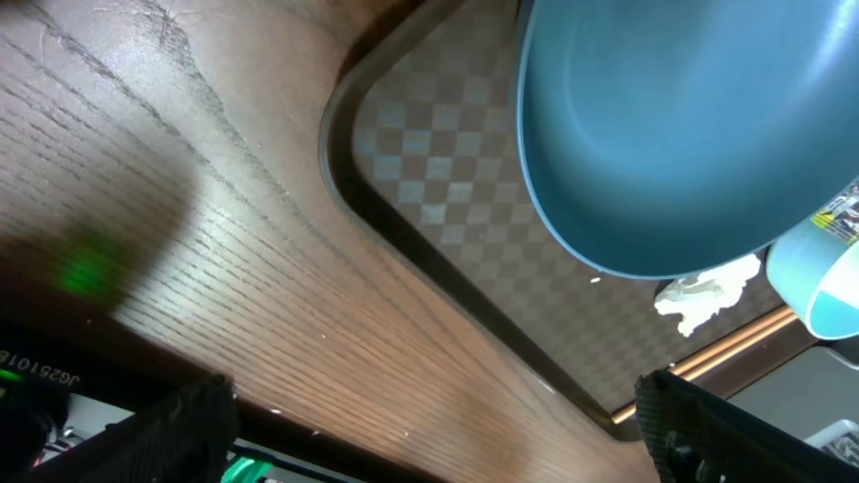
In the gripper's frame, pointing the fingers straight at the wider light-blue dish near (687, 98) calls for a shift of 12.9 centimetres to the right and 4.2 centimetres up.
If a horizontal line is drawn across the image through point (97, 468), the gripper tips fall above it.
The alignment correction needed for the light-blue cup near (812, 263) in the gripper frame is 22.1 centimetres to the right and 4.9 centimetres down.
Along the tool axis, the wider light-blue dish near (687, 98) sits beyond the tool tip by 15.7 centimetres.
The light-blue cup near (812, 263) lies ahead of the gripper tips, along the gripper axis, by 15.0 centimetres.
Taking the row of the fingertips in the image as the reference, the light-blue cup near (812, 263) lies above it.
